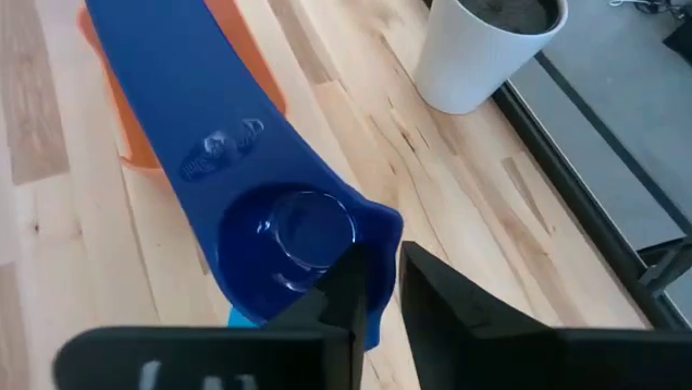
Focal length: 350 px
Q: what is distance of the point at (362, 280) to the camera
(Unit: cm) Round it. Say it as you would aloud.
A: eight centimetres
Q: Camera distance of the point at (40, 141)? (Unit: cm) Round it. Say it as you would aloud.
A: thirty-six centimetres
Q: If I drew a straight line from the point at (68, 124) to the white pot at (483, 48), how long would it be? (Unit: cm) Round it. Say it as you would aloud.
A: forty-three centimetres
